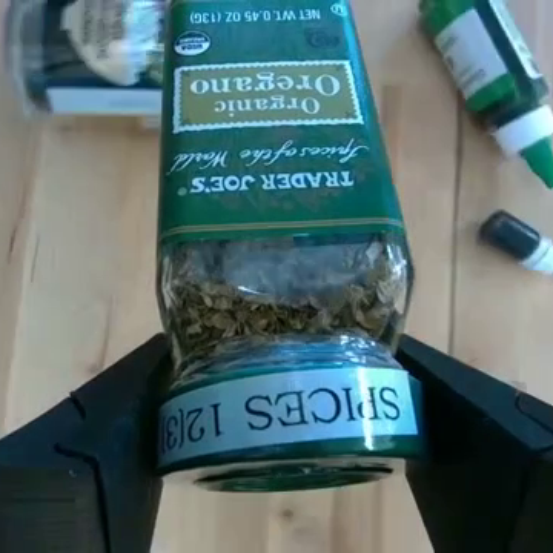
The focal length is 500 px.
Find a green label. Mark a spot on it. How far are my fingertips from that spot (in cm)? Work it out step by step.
Where the fingertips would meet: pixel (288, 358), depth ≈ 10.9 cm
Green label: pixel (277, 169), depth ≈ 8.4 cm
Forward = object depth - fingertip depth = 8.4 - 10.9 = -2.5 cm
Right of the fingertips ≈ -0.4 cm
Down from the fingertips ≈ -3.6 cm
Distance = √(forward² + right² + down²) = √((-2.5)² + (-0.4)² + (-3.6)²) = 4.4 cm
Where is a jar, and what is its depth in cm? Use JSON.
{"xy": [291, 413], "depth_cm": 6.8}
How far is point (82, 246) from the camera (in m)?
0.252
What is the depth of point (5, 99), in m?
0.257
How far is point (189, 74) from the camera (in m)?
0.095
